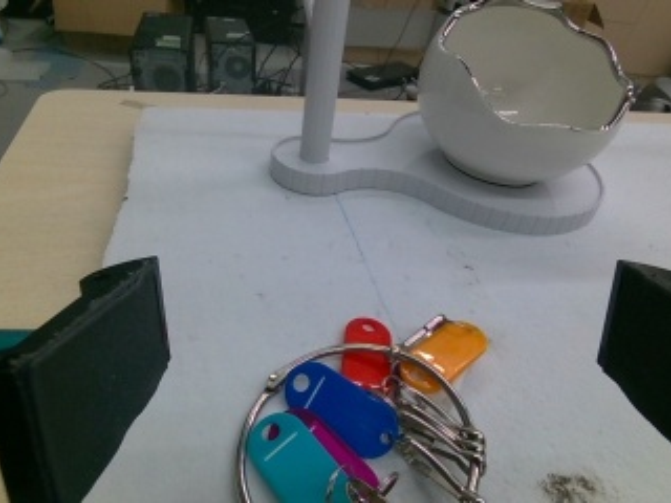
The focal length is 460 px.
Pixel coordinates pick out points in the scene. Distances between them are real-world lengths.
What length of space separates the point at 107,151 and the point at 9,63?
6.951 ft

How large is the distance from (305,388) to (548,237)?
0.206m

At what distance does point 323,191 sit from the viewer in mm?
304

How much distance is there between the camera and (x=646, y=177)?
40.1 centimetres

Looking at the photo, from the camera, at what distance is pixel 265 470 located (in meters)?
0.158

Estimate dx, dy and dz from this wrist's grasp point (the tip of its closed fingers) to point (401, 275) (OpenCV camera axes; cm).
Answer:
(2.6, 0.6, 14.0)

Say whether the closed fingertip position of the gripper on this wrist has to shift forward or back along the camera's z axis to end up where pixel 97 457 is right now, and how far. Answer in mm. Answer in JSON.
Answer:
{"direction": "back", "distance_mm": 47}

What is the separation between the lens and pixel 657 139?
478 millimetres

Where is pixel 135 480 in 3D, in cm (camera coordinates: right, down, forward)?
(-6.8, 7.9, 15.5)

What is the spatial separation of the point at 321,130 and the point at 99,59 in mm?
2268

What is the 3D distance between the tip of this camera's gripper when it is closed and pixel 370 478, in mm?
85

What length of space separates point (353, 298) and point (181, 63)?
133.9 centimetres

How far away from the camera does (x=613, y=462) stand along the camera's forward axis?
0.183 m

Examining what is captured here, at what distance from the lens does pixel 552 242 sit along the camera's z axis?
0.986ft

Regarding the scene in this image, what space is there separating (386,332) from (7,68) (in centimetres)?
233.4

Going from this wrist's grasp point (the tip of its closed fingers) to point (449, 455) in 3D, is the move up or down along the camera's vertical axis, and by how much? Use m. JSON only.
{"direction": "down", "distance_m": 0.066}

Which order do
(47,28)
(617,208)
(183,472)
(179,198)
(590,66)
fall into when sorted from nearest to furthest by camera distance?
(183,472)
(179,198)
(590,66)
(617,208)
(47,28)

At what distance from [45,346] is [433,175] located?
0.946 feet

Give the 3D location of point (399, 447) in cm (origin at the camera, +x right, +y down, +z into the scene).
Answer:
(2.4, 7.3, 16.9)

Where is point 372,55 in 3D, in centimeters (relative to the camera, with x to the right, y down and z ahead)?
(19.8, -106.1, 245.5)

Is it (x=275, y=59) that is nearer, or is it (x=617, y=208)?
(x=617, y=208)

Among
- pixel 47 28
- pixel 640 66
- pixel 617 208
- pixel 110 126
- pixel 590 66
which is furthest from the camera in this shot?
pixel 640 66

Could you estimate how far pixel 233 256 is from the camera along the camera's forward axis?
0.247 metres

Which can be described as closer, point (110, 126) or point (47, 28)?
point (110, 126)

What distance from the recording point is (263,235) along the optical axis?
0.865ft

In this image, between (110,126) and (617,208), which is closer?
(617,208)

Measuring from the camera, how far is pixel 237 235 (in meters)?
0.261
